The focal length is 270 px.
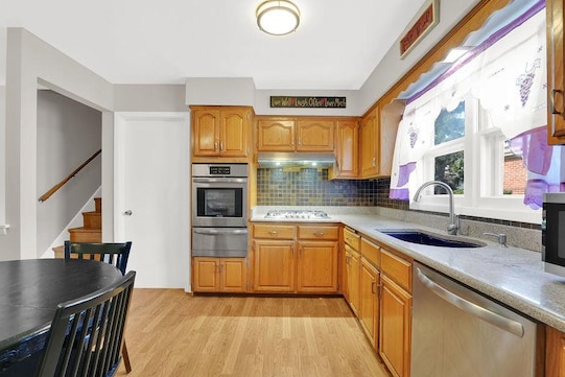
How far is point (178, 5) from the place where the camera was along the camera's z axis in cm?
193

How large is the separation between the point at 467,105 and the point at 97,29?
117 inches

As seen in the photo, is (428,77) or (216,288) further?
(216,288)

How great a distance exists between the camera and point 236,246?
3.11m

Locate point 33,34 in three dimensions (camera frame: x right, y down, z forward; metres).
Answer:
(-2.13, -1.31, 2.33)

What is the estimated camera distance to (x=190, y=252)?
3.16m

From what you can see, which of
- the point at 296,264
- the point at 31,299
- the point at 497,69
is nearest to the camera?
the point at 31,299

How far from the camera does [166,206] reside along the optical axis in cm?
339

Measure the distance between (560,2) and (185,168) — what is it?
3.28 meters

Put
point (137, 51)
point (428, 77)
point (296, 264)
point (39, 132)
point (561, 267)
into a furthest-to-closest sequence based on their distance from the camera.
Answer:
point (39, 132) > point (296, 264) > point (137, 51) > point (428, 77) > point (561, 267)

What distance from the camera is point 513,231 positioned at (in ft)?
4.89

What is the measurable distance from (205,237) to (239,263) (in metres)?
0.50

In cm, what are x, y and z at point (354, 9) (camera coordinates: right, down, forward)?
(51, -127, 196)

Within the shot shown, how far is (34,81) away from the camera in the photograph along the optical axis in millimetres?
2337

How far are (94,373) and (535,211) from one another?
2.09 metres

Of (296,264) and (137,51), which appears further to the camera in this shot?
(296,264)

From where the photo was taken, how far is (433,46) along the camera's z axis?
1782 mm

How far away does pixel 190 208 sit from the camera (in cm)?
320

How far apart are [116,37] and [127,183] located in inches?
67.0

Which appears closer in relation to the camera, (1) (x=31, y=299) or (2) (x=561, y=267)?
(2) (x=561, y=267)

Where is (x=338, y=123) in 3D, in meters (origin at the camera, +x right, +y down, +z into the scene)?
(0.71, -0.82, 3.45)

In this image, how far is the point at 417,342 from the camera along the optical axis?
1.34m

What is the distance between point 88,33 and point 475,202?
3.34 metres
